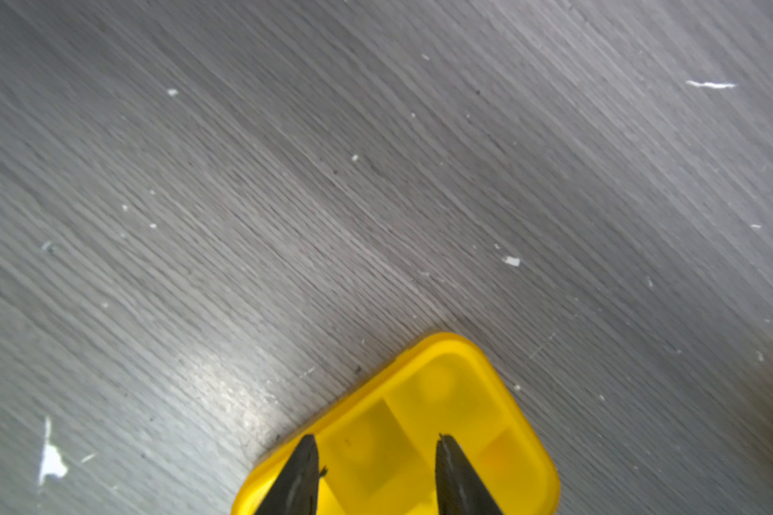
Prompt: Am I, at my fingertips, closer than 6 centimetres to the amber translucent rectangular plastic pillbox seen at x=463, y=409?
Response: Yes.

